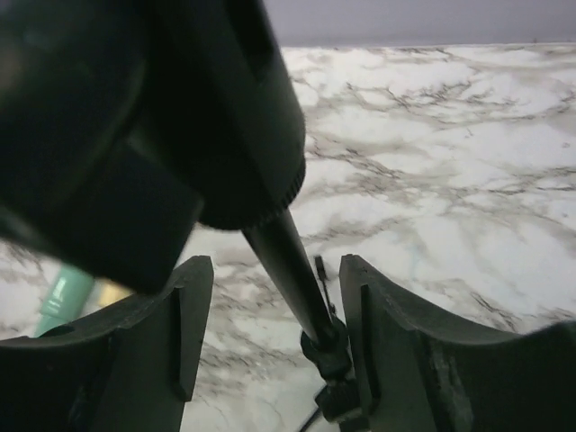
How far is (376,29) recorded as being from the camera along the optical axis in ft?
1.609

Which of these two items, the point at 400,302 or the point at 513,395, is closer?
the point at 513,395

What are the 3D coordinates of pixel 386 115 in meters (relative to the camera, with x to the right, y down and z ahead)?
(0.114, -0.121, 0.417)

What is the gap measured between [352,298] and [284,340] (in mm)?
190

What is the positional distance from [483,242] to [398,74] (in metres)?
0.256

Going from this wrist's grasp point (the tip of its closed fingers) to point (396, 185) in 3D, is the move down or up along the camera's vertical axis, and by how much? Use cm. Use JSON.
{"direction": "up", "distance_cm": 5.2}

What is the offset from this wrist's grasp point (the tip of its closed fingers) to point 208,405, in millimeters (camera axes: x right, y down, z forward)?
(-59, 130, 130)

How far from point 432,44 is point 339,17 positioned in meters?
0.134

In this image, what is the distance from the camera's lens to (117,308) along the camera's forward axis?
90mm

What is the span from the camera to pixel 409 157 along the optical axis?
375 mm

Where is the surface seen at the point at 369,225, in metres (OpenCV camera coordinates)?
(0.076, 0.007, 0.339)

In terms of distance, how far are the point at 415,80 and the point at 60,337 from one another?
46.7 cm

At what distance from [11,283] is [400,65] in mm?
543

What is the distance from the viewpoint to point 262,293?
323 mm

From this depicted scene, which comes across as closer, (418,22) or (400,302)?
(400,302)

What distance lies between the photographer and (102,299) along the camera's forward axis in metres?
0.328

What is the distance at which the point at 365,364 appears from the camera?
103mm

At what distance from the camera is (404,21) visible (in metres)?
0.470

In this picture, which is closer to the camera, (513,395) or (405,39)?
(513,395)

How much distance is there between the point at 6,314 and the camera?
37.3 cm

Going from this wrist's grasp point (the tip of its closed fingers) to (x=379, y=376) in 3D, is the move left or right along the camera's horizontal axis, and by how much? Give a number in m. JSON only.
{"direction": "right", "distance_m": 0.028}

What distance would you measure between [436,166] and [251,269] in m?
0.214

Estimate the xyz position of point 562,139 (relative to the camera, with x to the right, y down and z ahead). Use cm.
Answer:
(27.0, -7.8, 34.7)

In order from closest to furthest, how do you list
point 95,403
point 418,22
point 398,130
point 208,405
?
point 95,403 → point 208,405 → point 398,130 → point 418,22

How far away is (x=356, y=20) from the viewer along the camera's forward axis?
0.489 metres

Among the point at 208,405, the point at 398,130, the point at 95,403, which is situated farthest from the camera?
the point at 398,130

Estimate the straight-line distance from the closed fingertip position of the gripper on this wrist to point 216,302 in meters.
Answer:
0.199
